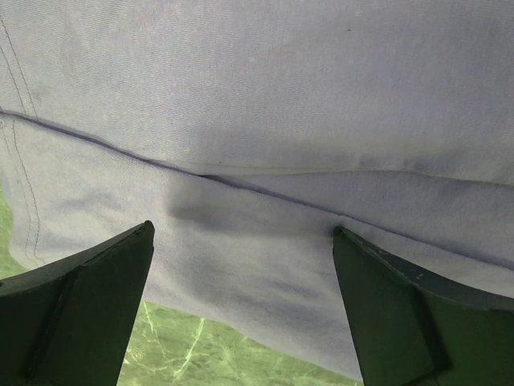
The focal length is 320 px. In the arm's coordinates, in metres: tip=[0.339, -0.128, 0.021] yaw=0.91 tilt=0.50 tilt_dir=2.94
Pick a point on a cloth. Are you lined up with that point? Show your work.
Cloth: at (250, 126)
Where the gripper would land: (250, 218)
Gap right in the image ≈ 0.001 m
Gap up in the image ≈ 0.048 m
Image right, in the arm's axes = (cos(yaw), sin(yaw)) = (cos(0.91), sin(0.91)) = (0.614, 0.790)
Image up, in the arm's axes = (-sin(yaw), cos(yaw)) = (-0.790, 0.614)
Move = gap right × image right + gap up × image up = 0.001 × (0.614, 0.790) + 0.048 × (-0.790, 0.614) = (-0.037, 0.030) m
Goal = tip + move = (0.339, -0.128) + (-0.037, 0.030) = (0.302, -0.098) m
Length of the move = √((-0.037)² + 0.030²) = 0.048 m
Lined up (within 0.02 m)? 0.048 ≥ 0.02, so no
